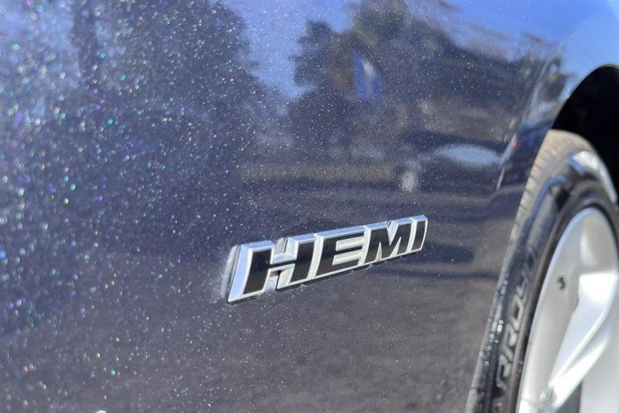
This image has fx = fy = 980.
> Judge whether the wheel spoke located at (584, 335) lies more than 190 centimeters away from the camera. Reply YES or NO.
NO.
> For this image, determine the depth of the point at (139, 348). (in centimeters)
74.6 centimeters.
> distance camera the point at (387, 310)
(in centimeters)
87.1 centimeters.
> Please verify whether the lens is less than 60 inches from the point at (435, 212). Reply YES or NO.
YES.
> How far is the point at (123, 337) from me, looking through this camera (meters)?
0.741 meters.
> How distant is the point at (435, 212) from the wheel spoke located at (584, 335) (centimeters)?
43.8 centimeters.
